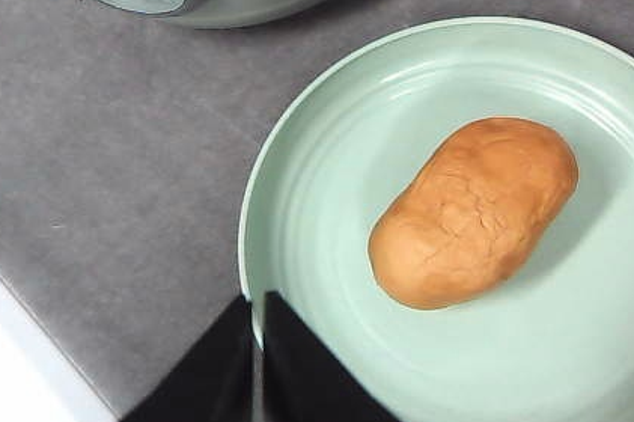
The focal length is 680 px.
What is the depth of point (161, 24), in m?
0.40
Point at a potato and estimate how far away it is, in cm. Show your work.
Pixel: (472, 216)
Opposite edges: (400, 300), (547, 126)
Size in pixels = sqrt((547 - 400)^2 + (300 - 126)^2) = 228 px
Actual size: about 8.8 cm
Distance = focal length * actual size / size in pixels = 680 * 8.8 / 228 = 26.2 cm
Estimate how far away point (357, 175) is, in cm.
32.7
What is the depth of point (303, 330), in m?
0.11
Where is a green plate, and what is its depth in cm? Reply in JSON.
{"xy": [559, 380], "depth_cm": 27.2}
